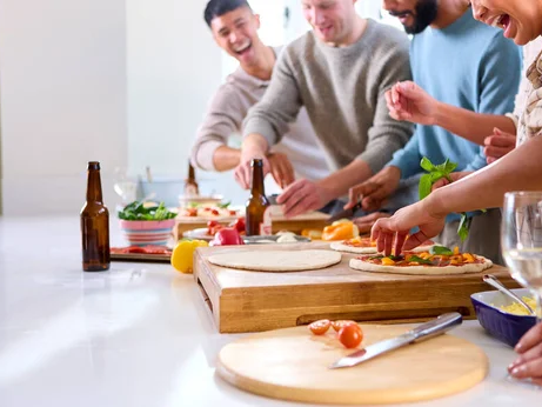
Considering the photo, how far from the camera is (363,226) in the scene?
2540mm

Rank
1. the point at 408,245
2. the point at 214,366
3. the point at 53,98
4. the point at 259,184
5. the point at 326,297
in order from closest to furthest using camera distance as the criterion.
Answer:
the point at 214,366
the point at 326,297
the point at 408,245
the point at 259,184
the point at 53,98

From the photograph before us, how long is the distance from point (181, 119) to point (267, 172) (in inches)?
79.0

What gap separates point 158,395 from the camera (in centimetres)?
102

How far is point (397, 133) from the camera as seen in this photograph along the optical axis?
3.07 meters

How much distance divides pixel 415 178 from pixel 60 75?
2.24 metres

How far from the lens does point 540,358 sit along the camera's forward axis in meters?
0.96

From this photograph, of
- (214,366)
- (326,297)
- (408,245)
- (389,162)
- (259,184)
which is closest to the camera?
(214,366)

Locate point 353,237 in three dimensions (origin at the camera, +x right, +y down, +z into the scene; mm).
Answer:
(228, 93, 2227)

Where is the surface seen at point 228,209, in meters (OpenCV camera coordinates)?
(-0.16, 0.02, 3.11)

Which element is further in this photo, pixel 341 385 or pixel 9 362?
pixel 9 362

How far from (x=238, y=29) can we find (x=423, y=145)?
1.52 m

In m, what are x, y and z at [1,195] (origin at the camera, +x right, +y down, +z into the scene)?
(-1.46, -0.04, 4.43)

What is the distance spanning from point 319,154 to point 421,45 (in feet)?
4.07

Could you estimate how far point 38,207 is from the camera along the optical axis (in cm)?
439

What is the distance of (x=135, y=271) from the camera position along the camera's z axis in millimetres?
2016

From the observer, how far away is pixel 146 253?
7.15 ft

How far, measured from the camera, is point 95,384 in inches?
42.2

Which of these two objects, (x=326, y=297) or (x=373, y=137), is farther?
(x=373, y=137)

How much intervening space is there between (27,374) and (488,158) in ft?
3.86

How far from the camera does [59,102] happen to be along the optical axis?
433 centimetres

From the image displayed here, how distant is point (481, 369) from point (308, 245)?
94 centimetres

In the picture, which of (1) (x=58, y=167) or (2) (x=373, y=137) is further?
(1) (x=58, y=167)
